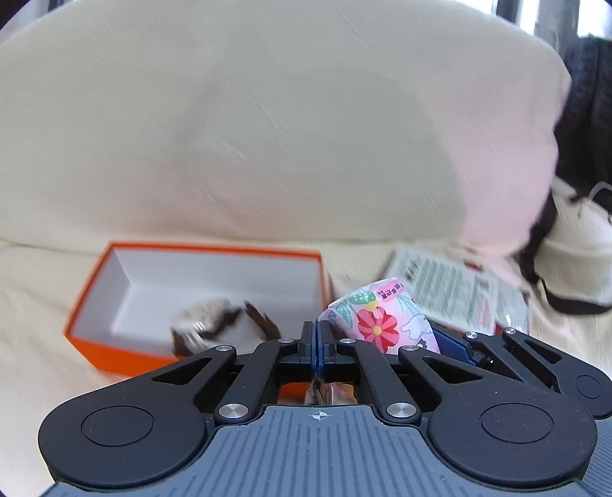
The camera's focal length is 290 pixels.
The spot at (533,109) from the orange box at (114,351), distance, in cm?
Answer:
About 73.0 cm.
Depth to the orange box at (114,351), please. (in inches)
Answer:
About 10.0 in.
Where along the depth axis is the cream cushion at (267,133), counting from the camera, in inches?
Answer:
About 14.5 in.
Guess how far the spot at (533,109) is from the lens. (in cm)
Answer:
About 34.8 cm.
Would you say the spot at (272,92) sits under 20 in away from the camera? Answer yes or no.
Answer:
Yes.
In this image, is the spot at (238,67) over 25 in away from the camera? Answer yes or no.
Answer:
No.
